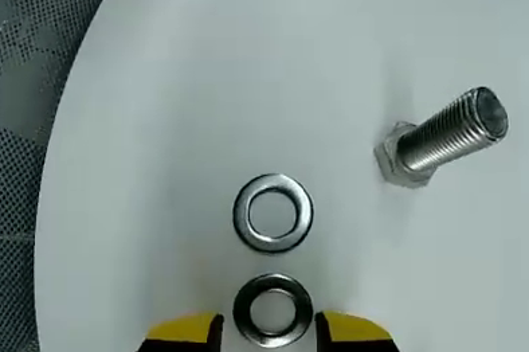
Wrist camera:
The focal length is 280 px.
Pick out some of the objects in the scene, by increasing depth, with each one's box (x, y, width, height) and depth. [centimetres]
1. silver hex bolt: [375, 87, 134, 101], 6.5 cm
2. metal washer: [234, 273, 79, 75], 12.2 cm
3. metal washer: [234, 173, 79, 81], 12.9 cm

